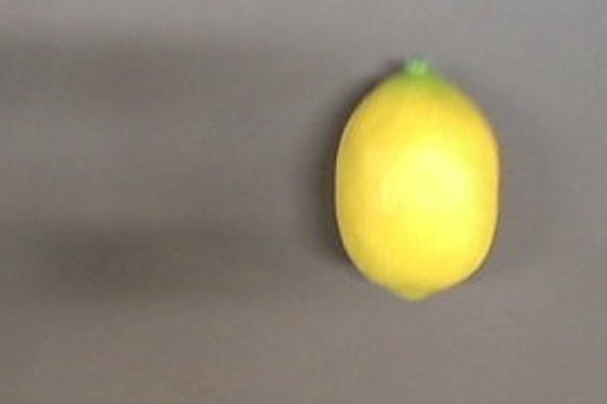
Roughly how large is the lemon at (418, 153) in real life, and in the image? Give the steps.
Actual size ≈ 9.1 cm
Edges: (418, 60), (418, 298)
Size in pixels = 298 - 60 = 238 px
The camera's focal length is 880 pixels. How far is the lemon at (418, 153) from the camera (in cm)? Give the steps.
Distance = focal length * actual size / size in pixels = 880 * 9.1 / 238 = 33.6 cm
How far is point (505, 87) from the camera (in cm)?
36.7
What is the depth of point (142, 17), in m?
0.369
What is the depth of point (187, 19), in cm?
36.8
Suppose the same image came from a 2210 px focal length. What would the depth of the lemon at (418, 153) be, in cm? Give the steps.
Distance = focal length * actual size / size in pixels = 2210 * 9.1 / 238 = 84.5 cm
